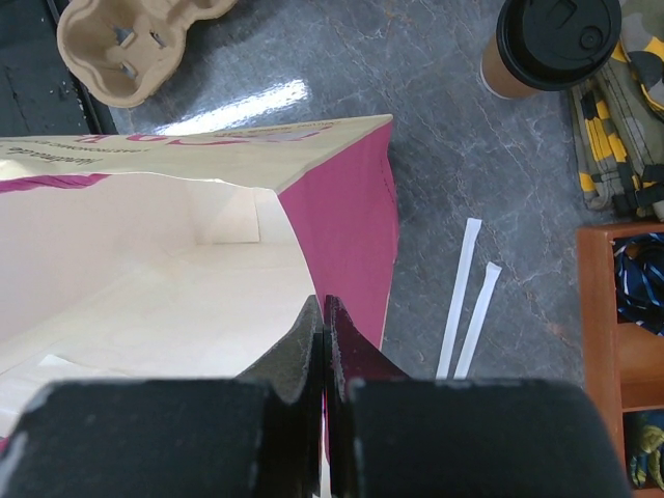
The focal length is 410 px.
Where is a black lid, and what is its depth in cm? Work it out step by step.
Pixel: (554, 42)
Endpoints: (498, 45), (615, 45)
Size in the image = 615 - 498 = 117 px
Physical size: about 8.1 cm
Distance from the camera = focal length * physical size / size in the image = 410 * 8.1 / 117 = 28.4 cm
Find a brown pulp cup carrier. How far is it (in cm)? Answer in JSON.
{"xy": [120, 46], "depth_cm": 40.0}
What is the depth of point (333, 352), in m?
0.095
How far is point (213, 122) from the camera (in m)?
0.410
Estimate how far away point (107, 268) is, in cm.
27.7
